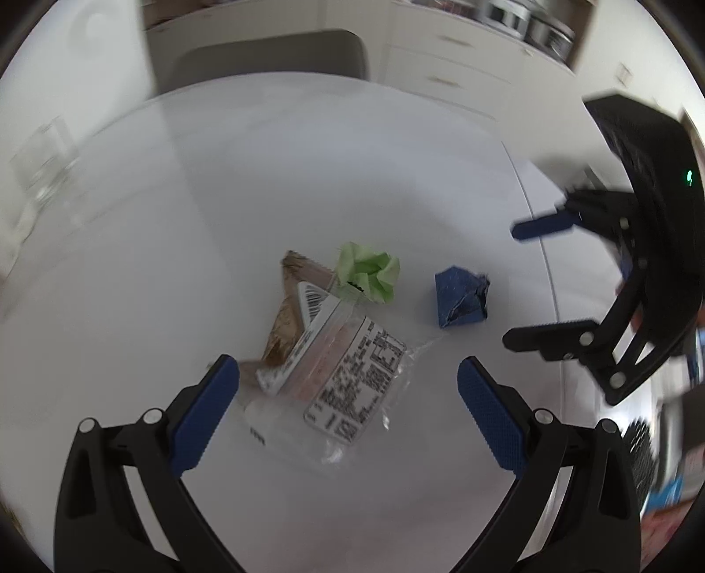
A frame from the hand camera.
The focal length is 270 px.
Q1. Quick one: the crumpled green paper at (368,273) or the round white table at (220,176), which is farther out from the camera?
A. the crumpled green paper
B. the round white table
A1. B.

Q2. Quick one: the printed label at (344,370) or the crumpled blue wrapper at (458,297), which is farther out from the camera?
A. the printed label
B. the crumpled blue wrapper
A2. B.

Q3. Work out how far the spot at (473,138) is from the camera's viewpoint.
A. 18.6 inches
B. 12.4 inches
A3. B.

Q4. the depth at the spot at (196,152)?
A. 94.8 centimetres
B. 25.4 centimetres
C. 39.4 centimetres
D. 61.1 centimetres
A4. B.

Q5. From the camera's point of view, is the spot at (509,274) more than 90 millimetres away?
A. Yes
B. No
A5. A.

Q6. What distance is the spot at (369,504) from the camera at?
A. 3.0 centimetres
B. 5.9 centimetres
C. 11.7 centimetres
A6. C.

